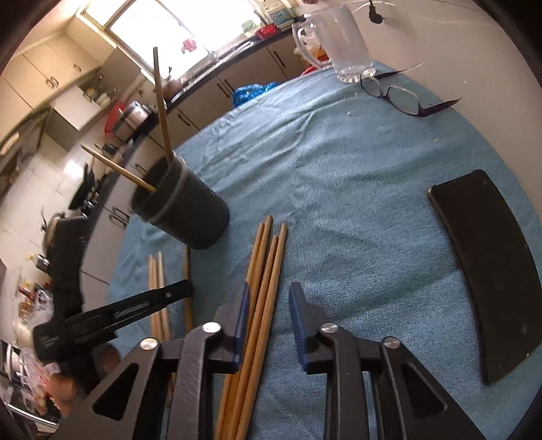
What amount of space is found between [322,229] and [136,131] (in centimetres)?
171.0

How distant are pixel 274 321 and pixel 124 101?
2355 millimetres

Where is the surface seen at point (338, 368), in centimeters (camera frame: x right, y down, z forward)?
(2.4, 4.4, 5.5)

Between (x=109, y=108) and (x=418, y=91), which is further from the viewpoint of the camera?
(x=109, y=108)

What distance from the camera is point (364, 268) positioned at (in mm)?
144

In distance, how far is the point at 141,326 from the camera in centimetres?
25.0

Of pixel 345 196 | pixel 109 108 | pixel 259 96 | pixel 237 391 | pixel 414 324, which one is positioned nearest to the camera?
pixel 414 324

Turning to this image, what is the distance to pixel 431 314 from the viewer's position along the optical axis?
3.92 inches

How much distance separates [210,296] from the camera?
0.686ft

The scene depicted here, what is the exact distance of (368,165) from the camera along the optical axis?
18.3 centimetres

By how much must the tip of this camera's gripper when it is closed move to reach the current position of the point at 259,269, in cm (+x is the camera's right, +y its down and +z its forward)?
(-0.8, -0.4, 6.0)

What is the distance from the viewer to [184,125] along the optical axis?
1310mm

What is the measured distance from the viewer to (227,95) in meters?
1.151

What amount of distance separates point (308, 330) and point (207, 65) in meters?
2.036

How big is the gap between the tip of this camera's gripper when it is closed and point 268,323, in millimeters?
46

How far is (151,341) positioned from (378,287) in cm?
14.2

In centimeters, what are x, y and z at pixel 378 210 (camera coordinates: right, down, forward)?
(9.5, -2.0, 15.8)

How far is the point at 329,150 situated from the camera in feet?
0.722

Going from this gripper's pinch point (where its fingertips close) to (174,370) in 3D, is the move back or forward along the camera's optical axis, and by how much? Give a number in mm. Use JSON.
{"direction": "back", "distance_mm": 65}

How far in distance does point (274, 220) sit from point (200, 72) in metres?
1.908

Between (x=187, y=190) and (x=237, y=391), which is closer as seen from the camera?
(x=237, y=391)

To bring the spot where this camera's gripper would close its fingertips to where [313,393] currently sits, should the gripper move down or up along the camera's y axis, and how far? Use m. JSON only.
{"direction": "down", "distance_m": 0.078}

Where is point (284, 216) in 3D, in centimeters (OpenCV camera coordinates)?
(1.7, -1.7, 20.9)

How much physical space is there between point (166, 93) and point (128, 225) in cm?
151.9

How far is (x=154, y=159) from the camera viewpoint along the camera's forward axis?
134.9 centimetres

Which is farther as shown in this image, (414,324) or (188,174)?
(188,174)

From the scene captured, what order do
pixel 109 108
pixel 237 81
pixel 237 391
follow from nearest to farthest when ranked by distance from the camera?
pixel 237 391, pixel 237 81, pixel 109 108
